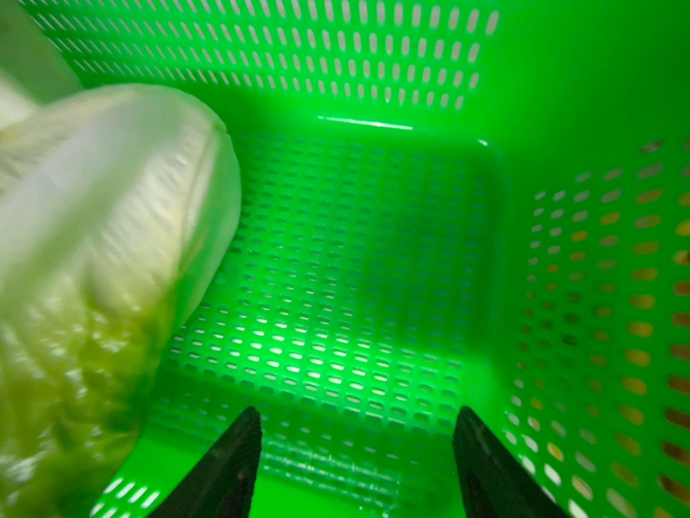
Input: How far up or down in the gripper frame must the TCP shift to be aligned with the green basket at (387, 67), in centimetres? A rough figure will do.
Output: 10 cm up
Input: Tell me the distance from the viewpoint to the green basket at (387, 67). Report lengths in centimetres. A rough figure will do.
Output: 14 cm
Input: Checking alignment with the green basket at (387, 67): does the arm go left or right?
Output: right
